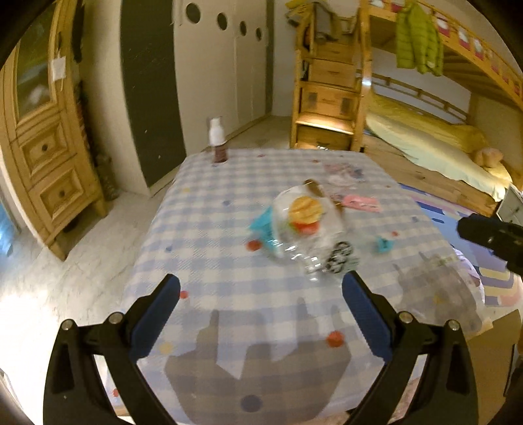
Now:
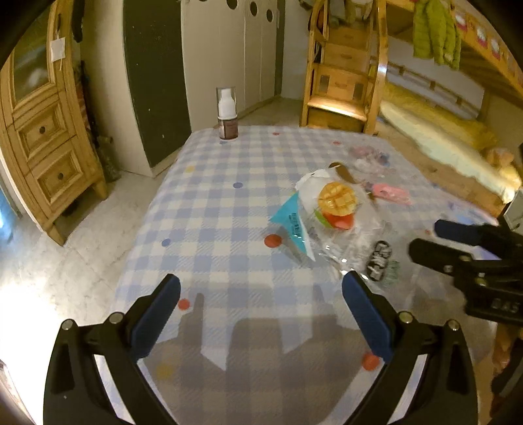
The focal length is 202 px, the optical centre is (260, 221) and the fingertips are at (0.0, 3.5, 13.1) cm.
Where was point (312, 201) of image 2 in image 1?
[284, 213]
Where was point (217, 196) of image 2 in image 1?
[209, 212]
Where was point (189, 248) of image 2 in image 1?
[187, 253]
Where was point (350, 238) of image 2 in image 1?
[314, 241]
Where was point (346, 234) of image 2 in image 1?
[311, 238]
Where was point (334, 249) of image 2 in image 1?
[300, 250]
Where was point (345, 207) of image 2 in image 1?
[312, 216]
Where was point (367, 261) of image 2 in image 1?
[328, 258]
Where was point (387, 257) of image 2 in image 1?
[347, 254]
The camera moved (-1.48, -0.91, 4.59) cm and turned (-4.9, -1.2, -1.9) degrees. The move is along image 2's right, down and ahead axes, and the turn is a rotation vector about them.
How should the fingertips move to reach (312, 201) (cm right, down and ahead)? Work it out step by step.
Match in image 1: (284, 213)
Lens distortion: too large to triangulate
Depth by eye: about 17.1 cm
Right of the camera = (x - centre x) * depth / focal length = (312 - 260) * 17.1 / 202 = 4.4 cm
Down from the camera = (y - centre y) * depth / focal length = (201 - 221) * 17.1 / 202 = -1.7 cm
Offset = (right, down, depth) - fingertips = (4.4, -1.7, 17.1) - (0.0, 3.5, 13.1) = (4.4, -5.2, 4.0) cm
Is that point where the fingertips would close? no
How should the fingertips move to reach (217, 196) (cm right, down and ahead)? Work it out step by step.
Match in image 1: (209, 212)
Lens distortion: small
With the camera's turn undone = (209, 212) rotated by (4.9, 1.2, 1.9) degrees = (214, 193)
Shift in x = 214 - 217 = -3 px, too small to triangulate
Depth by eye: about 21.6 cm
Right of the camera: about -4.8 cm
Down from the camera: about -2.6 cm
Offset = (right, down, depth) - fingertips = (-4.8, -2.6, 21.6) - (0.0, 3.5, 13.1) = (-4.8, -6.1, 8.5) cm
Is that point where the fingertips would close? no
